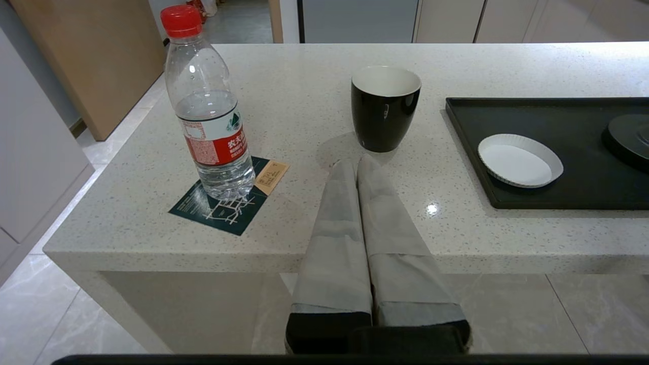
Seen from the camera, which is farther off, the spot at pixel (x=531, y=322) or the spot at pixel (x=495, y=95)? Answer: The spot at pixel (x=531, y=322).
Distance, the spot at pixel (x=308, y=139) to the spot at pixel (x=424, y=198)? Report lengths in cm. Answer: 19.8cm.
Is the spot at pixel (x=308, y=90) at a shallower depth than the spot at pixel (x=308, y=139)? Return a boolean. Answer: False
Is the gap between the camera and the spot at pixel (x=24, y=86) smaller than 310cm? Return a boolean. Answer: True
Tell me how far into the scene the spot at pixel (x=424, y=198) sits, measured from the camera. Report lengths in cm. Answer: 41.4cm.
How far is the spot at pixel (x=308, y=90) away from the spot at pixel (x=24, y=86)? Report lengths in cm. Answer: 152.3cm.
